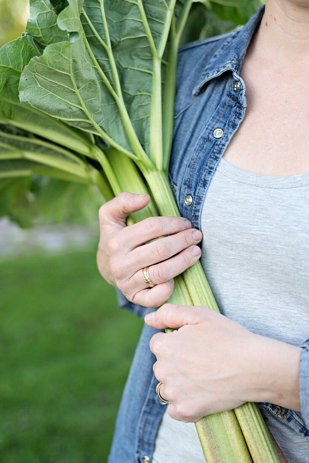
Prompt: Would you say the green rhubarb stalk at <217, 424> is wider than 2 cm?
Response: Yes

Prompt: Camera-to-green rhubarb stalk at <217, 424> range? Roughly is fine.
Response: Estimated at 58 cm.

